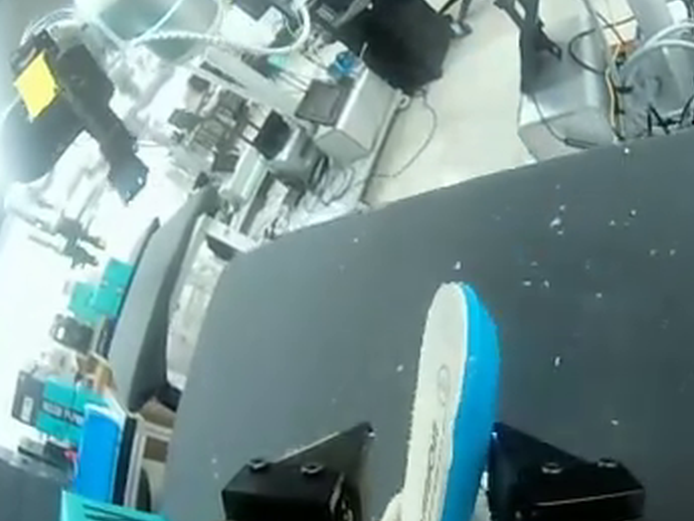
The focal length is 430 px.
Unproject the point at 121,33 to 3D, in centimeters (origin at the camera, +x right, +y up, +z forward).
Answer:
(-26.3, 24.6, 37.2)

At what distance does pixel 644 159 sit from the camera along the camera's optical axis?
0.583ft

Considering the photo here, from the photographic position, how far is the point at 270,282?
47.5cm

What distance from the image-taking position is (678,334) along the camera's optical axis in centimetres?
13.2

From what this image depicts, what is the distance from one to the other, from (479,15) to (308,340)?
7.628 ft

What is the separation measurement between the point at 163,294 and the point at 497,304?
112.1 cm

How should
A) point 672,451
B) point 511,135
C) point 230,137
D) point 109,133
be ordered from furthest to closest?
point 230,137 → point 511,135 → point 109,133 → point 672,451

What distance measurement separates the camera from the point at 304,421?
12.31 inches

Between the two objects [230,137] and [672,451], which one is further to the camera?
[230,137]

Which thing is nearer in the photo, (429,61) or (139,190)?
(139,190)

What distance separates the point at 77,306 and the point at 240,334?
4.508m

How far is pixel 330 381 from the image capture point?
30.7cm

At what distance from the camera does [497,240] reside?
23.8cm

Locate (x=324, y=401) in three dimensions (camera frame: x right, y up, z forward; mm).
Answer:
(-19, -103, 302)

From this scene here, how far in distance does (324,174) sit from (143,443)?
158.6 cm

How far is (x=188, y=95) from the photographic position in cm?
345.2

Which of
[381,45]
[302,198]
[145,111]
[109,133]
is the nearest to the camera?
[109,133]

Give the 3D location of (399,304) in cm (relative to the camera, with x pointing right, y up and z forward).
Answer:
(3.5, -3.0, 28.3)

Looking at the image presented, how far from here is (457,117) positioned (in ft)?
5.515

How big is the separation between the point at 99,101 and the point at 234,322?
1.031 ft

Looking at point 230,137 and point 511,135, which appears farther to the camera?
point 230,137

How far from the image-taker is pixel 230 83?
200.2 cm

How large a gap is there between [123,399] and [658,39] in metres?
1.636
